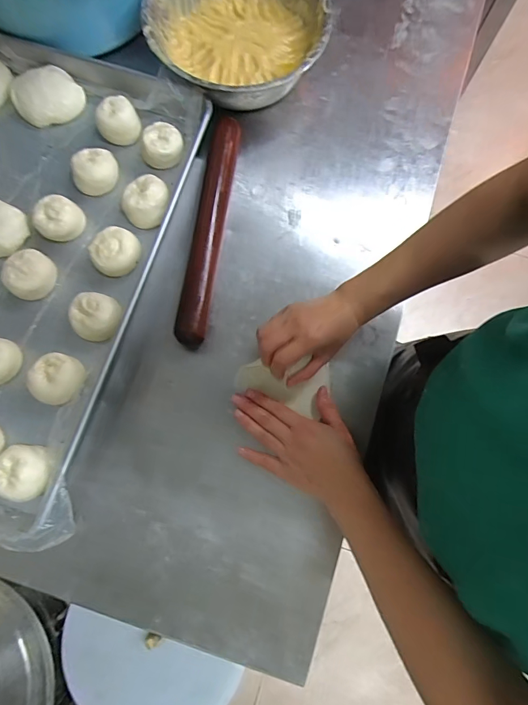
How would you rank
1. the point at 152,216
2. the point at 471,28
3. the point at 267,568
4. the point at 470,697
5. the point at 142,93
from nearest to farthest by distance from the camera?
the point at 470,697 < the point at 267,568 < the point at 152,216 < the point at 142,93 < the point at 471,28

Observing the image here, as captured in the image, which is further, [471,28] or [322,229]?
[471,28]

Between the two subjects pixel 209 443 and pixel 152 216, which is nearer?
pixel 209 443

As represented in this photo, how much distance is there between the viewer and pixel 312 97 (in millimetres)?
600

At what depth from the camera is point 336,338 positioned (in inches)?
17.01

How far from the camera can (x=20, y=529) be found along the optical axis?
41.1 cm

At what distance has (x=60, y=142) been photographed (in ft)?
1.90

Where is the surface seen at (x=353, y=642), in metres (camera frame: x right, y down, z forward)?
(0.287, 0.924, 1.213)

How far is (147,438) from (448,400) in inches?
13.44

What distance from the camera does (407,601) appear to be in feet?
1.04

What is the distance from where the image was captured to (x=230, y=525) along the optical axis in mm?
456

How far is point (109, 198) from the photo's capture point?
21.89 inches

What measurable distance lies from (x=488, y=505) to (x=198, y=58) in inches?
27.65

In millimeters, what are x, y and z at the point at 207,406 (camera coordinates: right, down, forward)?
(-71, 69, 487)

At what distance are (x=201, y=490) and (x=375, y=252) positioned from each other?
0.39 meters

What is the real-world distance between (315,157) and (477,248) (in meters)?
0.30

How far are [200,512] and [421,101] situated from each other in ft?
2.23

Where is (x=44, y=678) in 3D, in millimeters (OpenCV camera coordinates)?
(-443, 659, 783)

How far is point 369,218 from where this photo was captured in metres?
0.55

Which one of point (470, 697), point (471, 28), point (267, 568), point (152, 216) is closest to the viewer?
point (470, 697)

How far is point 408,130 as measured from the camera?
581mm

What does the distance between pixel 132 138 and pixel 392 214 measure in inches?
15.43

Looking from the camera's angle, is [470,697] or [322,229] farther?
[322,229]
